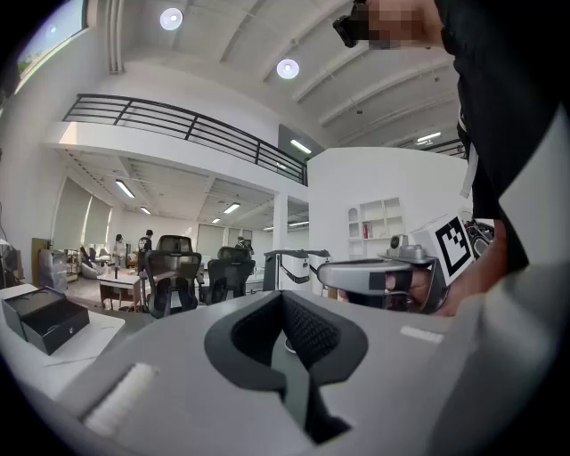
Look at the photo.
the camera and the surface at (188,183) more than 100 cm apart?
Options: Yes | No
Yes
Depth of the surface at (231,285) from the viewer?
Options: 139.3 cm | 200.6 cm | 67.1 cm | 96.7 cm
139.3 cm
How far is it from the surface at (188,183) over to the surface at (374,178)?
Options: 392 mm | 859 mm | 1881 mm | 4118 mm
4118 mm
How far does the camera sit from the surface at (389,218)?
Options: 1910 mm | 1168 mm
1910 mm
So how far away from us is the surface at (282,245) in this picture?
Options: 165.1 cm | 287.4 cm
287.4 cm
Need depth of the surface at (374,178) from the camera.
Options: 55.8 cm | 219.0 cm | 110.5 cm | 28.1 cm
219.0 cm
